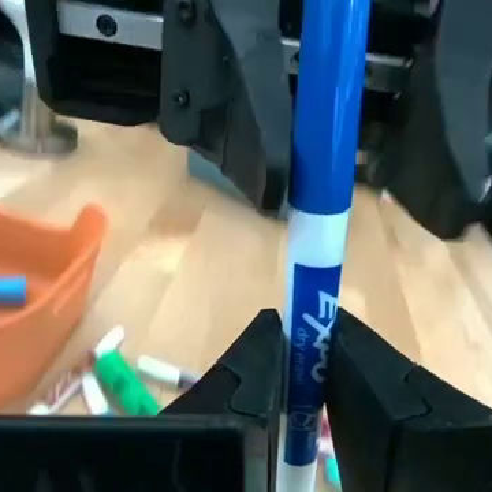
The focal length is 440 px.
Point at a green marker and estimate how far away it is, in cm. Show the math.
Location: (115, 373)
Edge pixels: (103, 386), (134, 371)
Apparent span = √((134 - 103)² + (386 - 371)²) = 34 px
Real span ≈ 2.1 cm
Distance = focal length × real span / apparent span = 440 × 2.1 / 34 = 27.2 cm
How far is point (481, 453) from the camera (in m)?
0.04
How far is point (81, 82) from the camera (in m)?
0.15
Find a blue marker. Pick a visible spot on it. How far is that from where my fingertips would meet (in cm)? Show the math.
Where the fingertips would meet: at (289, 327), depth ≈ 11.0 cm
Blue marker: at (321, 123), depth ≈ 7.8 cm
Ahead = object depth - fingertip depth = 7.8 - 11.0 = -3.2 cm
Right of the fingertips ≈ 0.3 cm
Down from the fingertips ≈ -4.1 cm
Straight-line distance = √(ahead² + right² + down²) = √((-3.2)² + 0.3² + (-4.1)²) = 5.2 cm
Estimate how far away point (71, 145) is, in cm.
56.4
